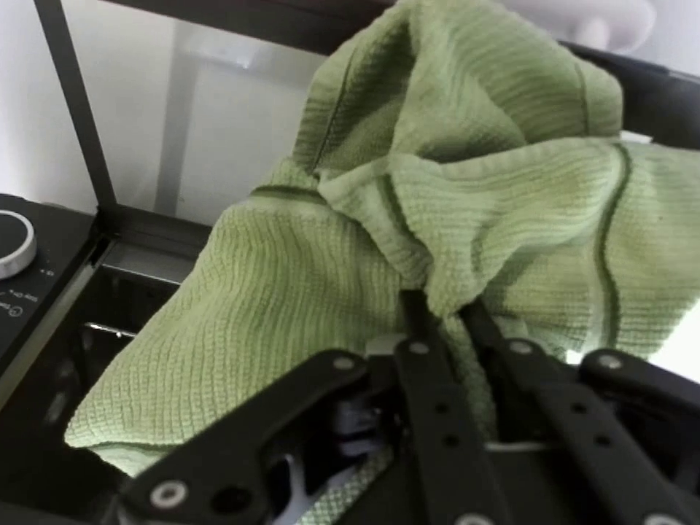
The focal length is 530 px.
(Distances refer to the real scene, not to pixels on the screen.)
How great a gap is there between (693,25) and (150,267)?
30.8cm

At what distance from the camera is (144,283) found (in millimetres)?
325

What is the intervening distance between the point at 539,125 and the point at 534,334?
0.238ft

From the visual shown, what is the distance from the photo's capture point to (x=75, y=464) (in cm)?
26.4

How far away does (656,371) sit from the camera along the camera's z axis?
0.118 meters

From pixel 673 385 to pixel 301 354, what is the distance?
0.089 m

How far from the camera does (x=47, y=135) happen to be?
32.4 cm

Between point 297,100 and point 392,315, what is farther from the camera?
point 297,100

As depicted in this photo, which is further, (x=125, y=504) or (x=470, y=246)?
(x=470, y=246)

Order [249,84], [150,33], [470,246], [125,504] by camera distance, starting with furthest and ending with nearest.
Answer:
[249,84], [150,33], [470,246], [125,504]

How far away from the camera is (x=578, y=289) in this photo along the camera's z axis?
149 mm

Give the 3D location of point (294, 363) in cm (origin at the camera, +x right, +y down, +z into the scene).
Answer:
(-1.5, 2.8, 14.7)

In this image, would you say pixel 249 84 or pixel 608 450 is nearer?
pixel 608 450

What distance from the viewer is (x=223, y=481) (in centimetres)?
8.5

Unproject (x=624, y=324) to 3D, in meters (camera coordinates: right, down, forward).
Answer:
(0.074, 0.017, 0.145)

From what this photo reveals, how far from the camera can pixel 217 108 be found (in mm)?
269

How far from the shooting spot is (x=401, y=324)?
15.6 centimetres

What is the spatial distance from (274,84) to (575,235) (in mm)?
166

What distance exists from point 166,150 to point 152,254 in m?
0.078

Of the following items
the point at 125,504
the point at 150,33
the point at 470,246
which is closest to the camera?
the point at 125,504

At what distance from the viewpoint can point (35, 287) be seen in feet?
0.966

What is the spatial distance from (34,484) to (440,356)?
225 millimetres

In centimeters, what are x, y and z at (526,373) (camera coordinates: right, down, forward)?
(3.8, 2.4, 11.6)
